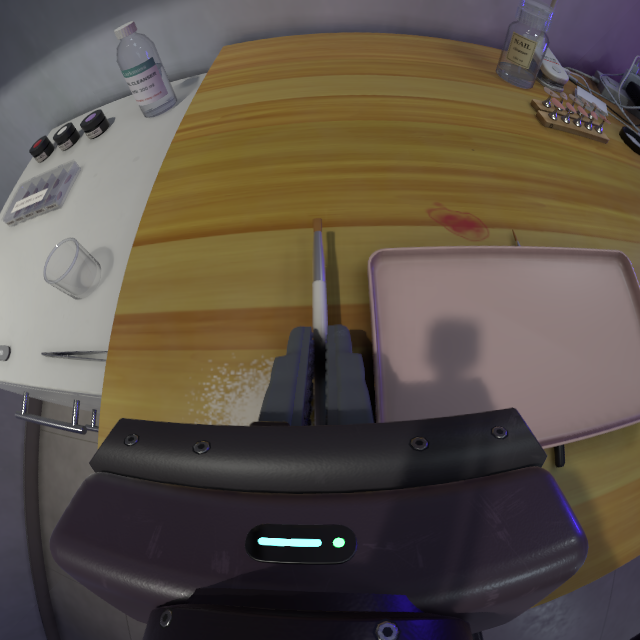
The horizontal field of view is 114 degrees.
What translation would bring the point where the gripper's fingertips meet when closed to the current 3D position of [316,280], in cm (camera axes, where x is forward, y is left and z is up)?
(1.3, 0.2, 3.3)

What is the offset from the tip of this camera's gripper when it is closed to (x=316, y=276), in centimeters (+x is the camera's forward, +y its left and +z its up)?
(1.4, 0.2, 3.6)

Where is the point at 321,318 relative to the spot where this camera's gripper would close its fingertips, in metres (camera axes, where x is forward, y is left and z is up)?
(0.004, 0.000, 0.013)

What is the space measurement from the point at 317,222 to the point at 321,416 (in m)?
0.115

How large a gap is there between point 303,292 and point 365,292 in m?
0.039

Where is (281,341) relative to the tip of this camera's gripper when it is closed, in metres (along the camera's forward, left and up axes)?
(0.030, 0.024, -0.001)

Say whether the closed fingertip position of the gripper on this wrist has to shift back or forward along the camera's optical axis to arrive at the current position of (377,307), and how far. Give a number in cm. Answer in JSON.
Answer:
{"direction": "forward", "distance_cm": 2.9}

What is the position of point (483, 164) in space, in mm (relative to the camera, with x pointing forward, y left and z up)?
(241, -147, 140)

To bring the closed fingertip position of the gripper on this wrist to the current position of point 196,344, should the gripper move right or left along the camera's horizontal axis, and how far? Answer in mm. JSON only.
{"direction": "left", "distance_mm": 79}

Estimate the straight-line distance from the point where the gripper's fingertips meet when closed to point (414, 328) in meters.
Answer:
0.060

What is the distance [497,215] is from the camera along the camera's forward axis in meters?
0.219

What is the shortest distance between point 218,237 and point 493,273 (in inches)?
7.69

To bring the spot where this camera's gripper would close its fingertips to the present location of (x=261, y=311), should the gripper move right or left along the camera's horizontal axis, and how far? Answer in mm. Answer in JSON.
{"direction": "left", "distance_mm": 37}

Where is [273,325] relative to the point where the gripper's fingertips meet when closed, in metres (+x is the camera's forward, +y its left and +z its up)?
(0.034, 0.029, 0.008)

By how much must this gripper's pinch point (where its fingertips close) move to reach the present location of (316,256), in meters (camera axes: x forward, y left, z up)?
(0.019, 0.002, 0.048)

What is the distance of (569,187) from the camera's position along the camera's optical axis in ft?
0.756

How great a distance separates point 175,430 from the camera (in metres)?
0.074

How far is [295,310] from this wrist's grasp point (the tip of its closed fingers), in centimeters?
4.4

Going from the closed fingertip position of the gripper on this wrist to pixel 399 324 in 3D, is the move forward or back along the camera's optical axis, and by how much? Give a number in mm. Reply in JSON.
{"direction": "forward", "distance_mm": 24}

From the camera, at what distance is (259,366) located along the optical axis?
0.189 m
